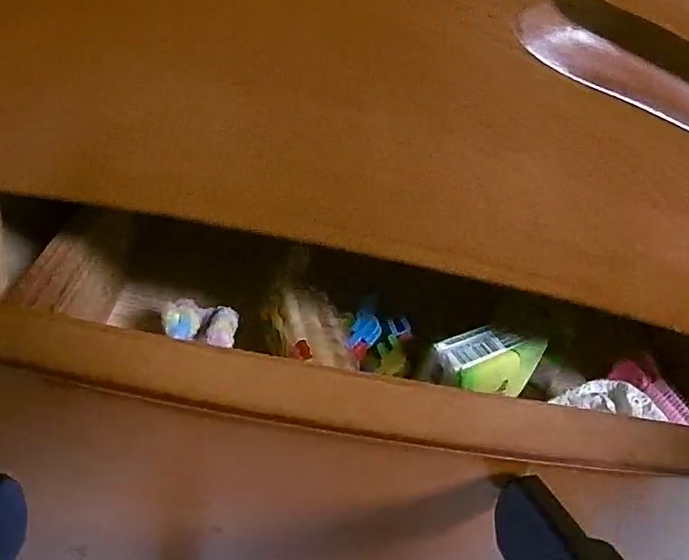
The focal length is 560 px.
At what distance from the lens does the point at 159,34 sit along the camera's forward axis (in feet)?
0.401

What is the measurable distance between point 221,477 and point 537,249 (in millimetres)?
108

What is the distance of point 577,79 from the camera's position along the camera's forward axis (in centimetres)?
13.0

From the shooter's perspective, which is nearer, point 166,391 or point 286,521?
point 166,391

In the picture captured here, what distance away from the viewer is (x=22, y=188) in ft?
0.471

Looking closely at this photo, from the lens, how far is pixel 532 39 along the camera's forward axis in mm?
124

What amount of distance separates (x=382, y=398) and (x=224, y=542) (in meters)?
0.064

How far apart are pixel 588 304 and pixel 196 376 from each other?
0.127 metres

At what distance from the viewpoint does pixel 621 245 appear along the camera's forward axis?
0.515 ft

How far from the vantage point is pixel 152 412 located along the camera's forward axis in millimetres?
106

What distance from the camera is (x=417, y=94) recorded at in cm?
13.3

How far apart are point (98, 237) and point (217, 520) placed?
13.1 centimetres

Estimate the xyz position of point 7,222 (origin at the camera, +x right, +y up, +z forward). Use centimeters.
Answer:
(-10.9, 2.1, 15.7)

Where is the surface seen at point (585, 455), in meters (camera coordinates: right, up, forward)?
(0.059, -0.040, 0.119)

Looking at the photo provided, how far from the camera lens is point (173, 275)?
275mm

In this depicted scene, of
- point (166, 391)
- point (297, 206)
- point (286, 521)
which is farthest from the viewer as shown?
point (297, 206)

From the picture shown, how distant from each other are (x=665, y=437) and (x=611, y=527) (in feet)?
0.100

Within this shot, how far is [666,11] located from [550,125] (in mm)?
48

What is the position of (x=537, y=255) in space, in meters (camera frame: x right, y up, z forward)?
(0.058, 0.008, 0.160)

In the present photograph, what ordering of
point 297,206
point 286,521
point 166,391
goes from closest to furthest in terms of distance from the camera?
point 166,391 → point 286,521 → point 297,206

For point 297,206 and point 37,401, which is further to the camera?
point 297,206

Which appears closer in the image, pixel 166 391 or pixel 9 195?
pixel 166 391

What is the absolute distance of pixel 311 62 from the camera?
128 mm
